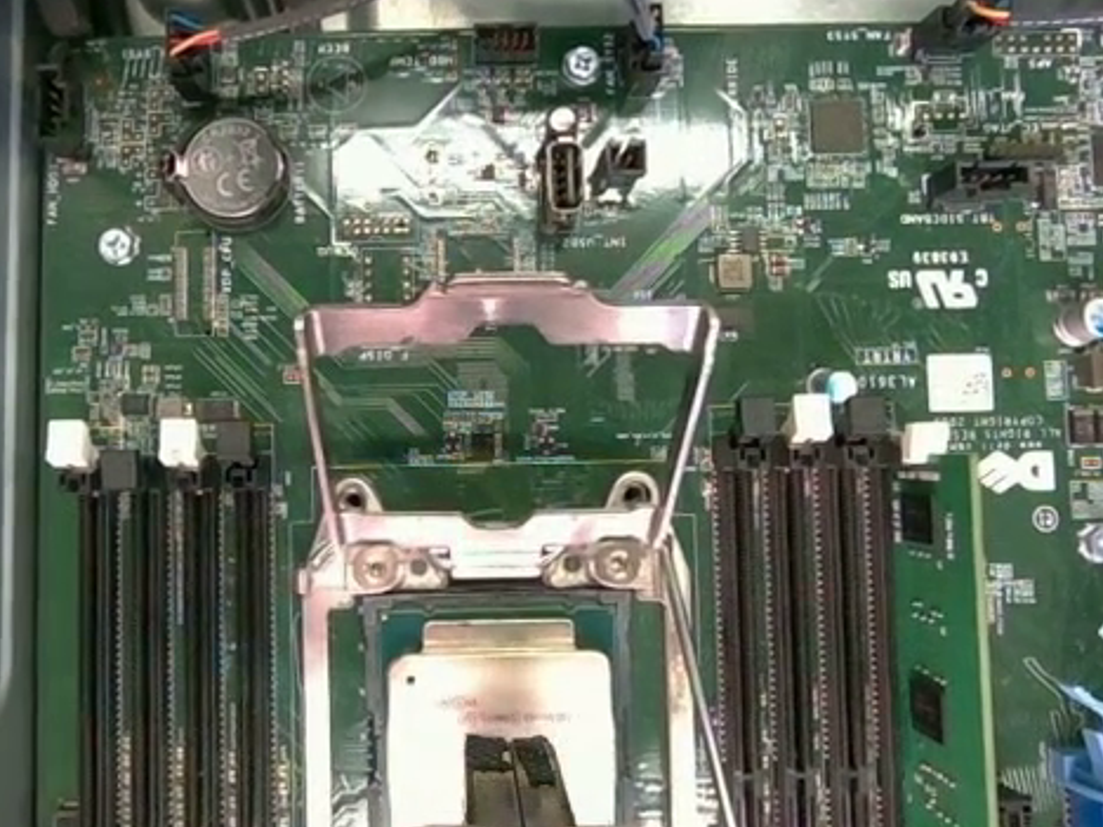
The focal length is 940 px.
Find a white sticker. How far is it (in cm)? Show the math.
Pixel: (962, 387)
Edge pixels: (927, 384), (993, 384)
Size in pixels = 993 - 927 = 66 px
Actual size ~ 1.4 cm
Distance = focal length * actual size / size in pixels = 940 * 1.4 / 66 = 19.9 cm
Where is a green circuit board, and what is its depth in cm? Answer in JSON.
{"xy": [769, 187], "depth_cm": 18.9}
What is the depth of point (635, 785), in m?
0.179
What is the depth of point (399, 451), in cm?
18.6
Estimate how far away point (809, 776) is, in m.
0.179
